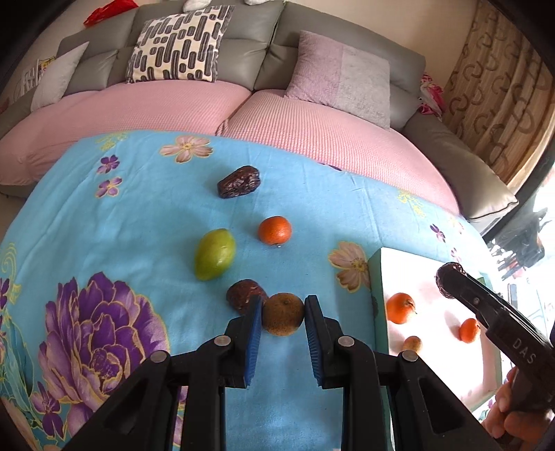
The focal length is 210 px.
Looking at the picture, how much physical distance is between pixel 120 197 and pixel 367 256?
33.2 centimetres

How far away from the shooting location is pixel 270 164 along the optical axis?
0.317 meters

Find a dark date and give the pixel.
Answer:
[242,294]

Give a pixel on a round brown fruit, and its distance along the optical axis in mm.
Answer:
(283, 320), 111 mm

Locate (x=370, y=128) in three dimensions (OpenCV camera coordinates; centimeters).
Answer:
(29.2, -37.8, 57.4)

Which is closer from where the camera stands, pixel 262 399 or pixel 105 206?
pixel 262 399

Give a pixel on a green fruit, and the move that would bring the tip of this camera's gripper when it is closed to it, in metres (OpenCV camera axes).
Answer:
(215, 254), offset (-0.058, -0.027, 0.051)

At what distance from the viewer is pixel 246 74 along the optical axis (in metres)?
0.663

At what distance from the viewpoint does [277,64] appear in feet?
2.089

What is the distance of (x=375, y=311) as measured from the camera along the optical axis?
8.11 inches

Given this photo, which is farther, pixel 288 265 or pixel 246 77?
pixel 246 77

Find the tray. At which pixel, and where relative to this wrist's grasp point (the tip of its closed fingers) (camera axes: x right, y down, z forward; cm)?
(376, 277), offset (10.7, 0.2, 9.0)

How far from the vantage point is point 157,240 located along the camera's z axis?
7.82 inches

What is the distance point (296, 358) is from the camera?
0.169 meters

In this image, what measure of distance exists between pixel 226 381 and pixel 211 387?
0.014 m

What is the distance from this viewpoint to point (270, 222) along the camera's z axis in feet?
0.715

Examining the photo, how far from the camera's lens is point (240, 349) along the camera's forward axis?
0.075 metres

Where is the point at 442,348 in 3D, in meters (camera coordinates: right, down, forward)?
(0.216, 0.139, 0.199)

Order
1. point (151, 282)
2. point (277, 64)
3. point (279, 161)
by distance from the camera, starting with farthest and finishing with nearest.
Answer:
1. point (277, 64)
2. point (279, 161)
3. point (151, 282)

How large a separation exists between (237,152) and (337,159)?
0.223 metres

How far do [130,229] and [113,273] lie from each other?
0.056 metres
